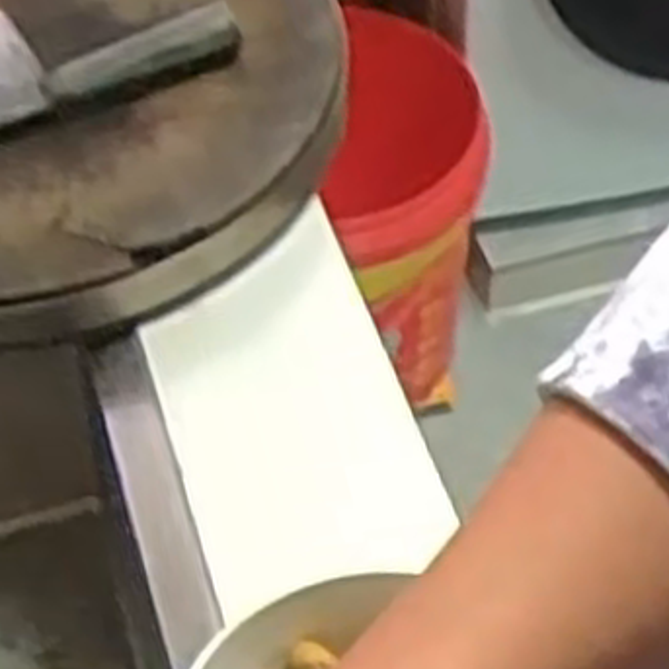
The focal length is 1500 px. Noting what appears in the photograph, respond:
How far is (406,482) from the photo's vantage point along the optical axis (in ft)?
2.531

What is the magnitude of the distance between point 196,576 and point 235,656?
0.282ft

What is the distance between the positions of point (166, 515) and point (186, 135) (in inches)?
8.00

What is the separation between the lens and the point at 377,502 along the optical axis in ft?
2.521

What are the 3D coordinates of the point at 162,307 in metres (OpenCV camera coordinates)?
(-0.081, -0.012, 0.714)

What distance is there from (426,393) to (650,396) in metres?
1.276

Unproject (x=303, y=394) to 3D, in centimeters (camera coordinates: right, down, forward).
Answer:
(-1.6, 3.1, 75.8)

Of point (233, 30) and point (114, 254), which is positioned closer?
point (114, 254)

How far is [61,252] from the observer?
707 millimetres

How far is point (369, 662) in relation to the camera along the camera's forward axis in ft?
1.000

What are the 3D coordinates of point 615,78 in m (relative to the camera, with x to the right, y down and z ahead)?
(0.282, -0.254, 1.529)

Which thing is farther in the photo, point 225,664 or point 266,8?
point 266,8

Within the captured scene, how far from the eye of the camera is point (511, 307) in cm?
176.6

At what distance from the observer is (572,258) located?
1.753m

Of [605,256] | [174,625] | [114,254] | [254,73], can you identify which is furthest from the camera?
[605,256]

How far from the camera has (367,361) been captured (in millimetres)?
767

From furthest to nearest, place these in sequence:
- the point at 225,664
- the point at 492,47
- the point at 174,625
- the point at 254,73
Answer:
1. the point at 492,47
2. the point at 254,73
3. the point at 174,625
4. the point at 225,664

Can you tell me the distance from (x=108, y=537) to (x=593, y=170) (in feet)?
3.157

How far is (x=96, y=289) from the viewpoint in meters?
0.692

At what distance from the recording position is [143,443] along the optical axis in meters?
0.683

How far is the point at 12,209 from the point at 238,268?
0.361ft

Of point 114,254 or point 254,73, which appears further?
point 254,73

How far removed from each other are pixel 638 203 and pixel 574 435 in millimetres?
1461
